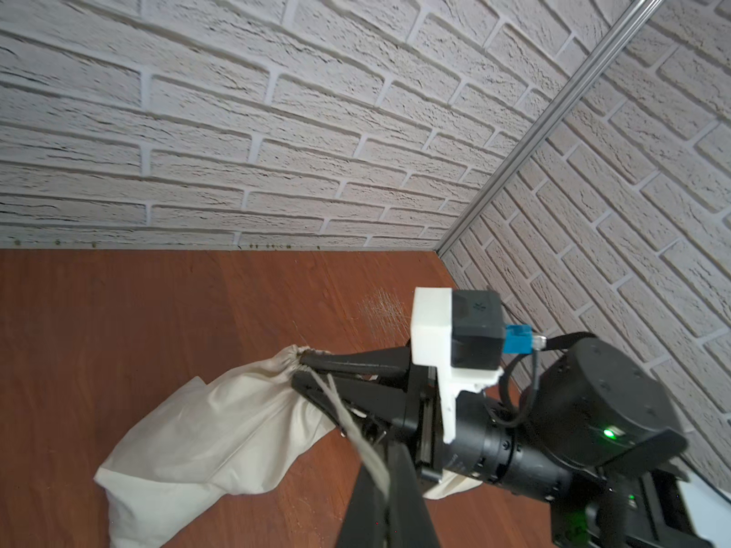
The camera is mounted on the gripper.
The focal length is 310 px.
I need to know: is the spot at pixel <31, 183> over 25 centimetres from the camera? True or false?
true
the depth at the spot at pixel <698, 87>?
49.7 centimetres, roughly.
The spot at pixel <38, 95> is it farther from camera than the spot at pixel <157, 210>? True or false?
false
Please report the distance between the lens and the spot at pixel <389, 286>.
That's 73.2 centimetres.
